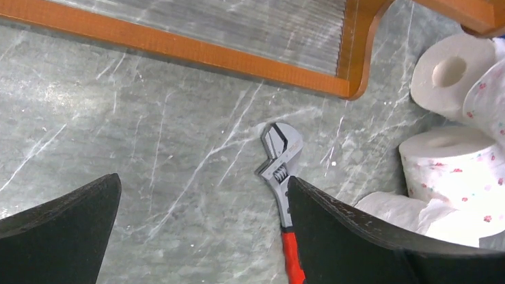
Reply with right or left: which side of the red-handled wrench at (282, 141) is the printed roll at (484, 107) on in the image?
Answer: Right.
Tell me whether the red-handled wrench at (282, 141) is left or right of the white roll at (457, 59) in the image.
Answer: Left.
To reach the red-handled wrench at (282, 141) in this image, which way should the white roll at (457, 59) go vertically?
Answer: Down.
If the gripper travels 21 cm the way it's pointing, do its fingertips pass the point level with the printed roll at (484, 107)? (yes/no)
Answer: Yes.
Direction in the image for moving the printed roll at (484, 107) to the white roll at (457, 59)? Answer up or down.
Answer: Up.
